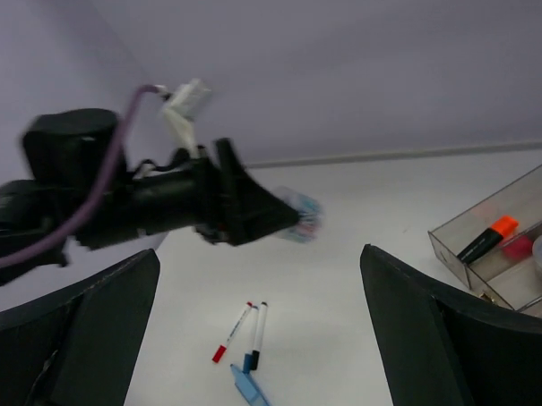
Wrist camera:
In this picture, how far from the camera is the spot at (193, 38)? The spot at (193, 38) sits 0.815 m from the camera.
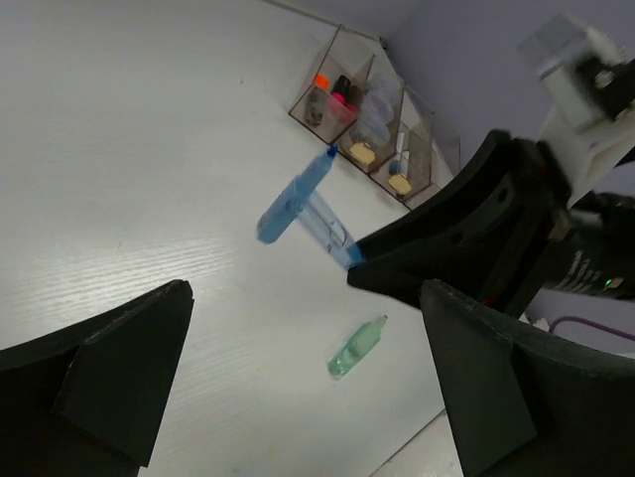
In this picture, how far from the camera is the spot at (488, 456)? The spot at (488, 456) sits 0.093 m from the camera.
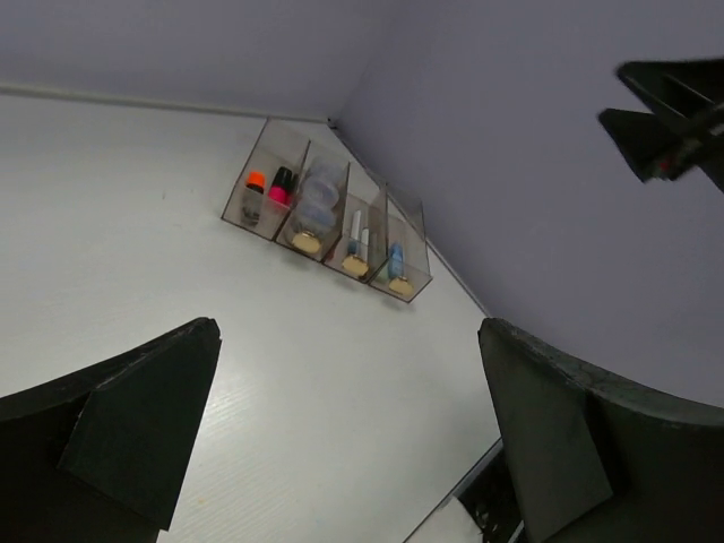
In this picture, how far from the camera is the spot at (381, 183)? The spot at (381, 183) sits 0.833 m from the camera.
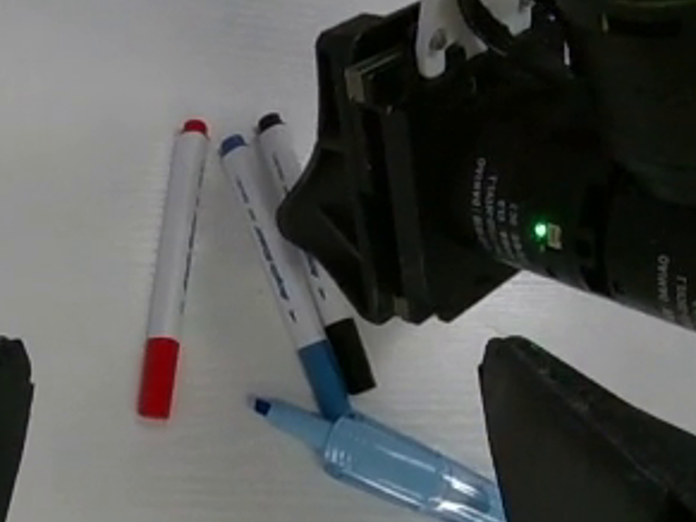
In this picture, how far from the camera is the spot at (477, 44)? The spot at (477, 44) sits 0.267 m from the camera.
